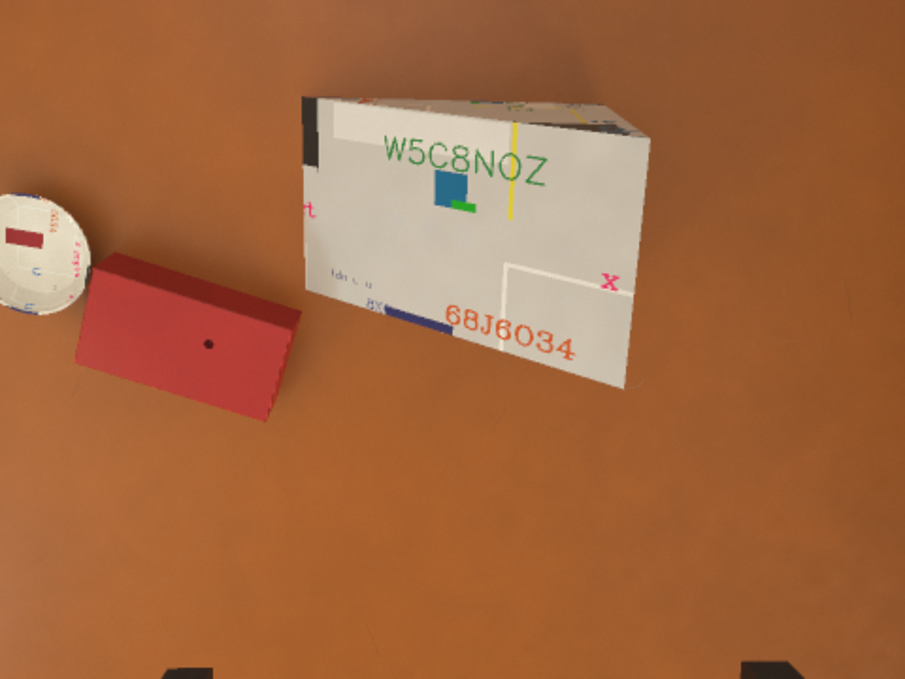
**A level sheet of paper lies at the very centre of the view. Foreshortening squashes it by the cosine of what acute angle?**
approximately 20°

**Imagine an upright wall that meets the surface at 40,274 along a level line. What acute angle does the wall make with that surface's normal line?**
approximately 0°

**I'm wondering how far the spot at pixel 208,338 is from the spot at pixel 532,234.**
approximately 0.16 m

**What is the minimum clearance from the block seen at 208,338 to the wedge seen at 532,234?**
approximately 0.01 m

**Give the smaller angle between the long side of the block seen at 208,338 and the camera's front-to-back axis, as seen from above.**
approximately 73°

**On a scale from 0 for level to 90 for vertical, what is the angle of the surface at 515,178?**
approximately 39°

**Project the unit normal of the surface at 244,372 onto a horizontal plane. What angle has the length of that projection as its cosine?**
approximately 90°

